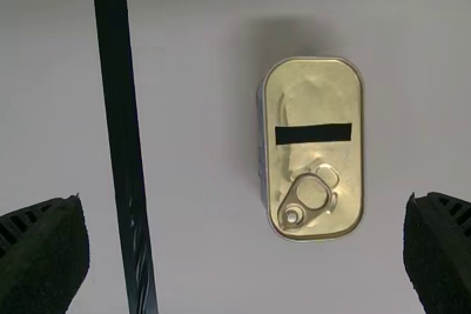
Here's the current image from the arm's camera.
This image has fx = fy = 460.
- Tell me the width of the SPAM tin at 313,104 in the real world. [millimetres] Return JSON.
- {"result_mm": 58}
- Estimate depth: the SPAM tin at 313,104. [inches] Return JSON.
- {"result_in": 10.0}
